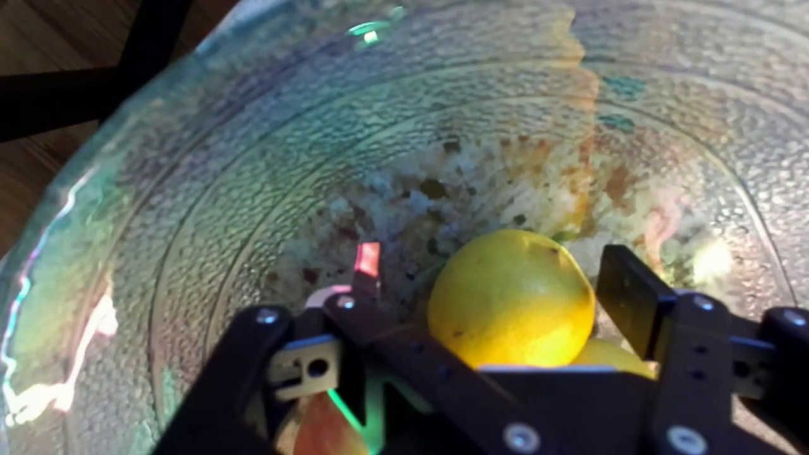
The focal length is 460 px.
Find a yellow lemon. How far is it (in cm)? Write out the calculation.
Location: (512, 297)
Opposite edges: (429, 300), (595, 296)
Apparent span = √((595 − 429)² + (300 − 296)²) = 166 px
Actual span ≈ 5.9 cm
Depth = focal length × actual span / apparent span = 460 × 5.9 / 166 = 16.3 cm
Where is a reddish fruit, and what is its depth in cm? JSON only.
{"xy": [332, 427], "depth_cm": 16.1}
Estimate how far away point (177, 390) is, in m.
0.175
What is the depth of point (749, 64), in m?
0.107
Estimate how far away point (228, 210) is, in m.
0.146
